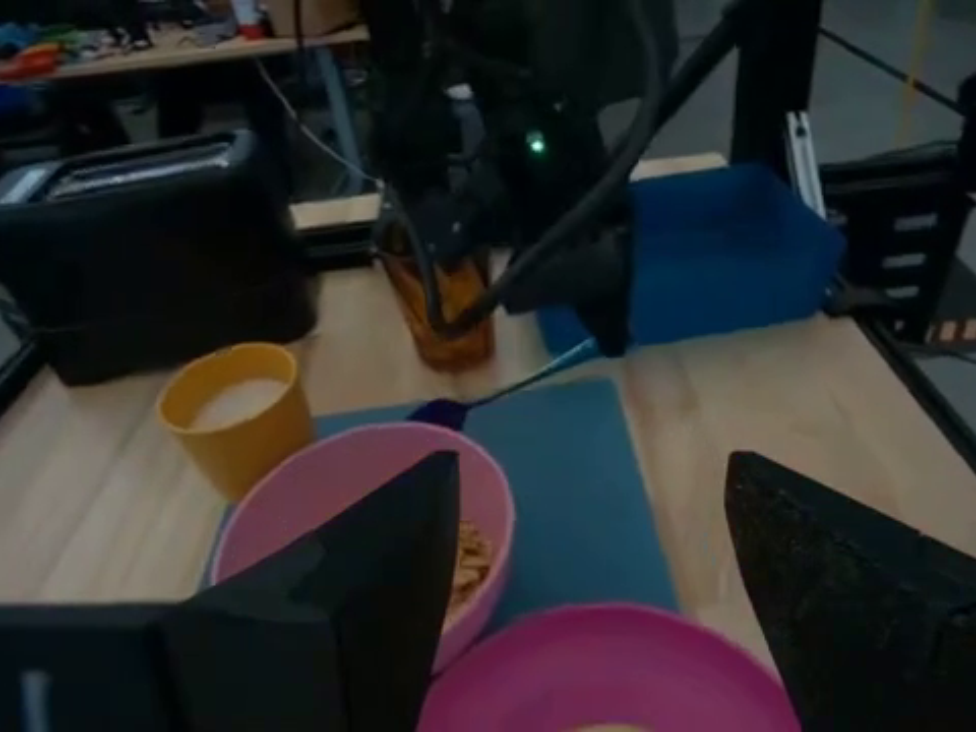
With respect to the gripper tips, the lateral displacement of the pink bowl at pixel (x=352, y=460) is 12.4 cm left.
To be level with the pink bowl at pixel (x=352, y=460), the gripper must still advance 25.0 cm.
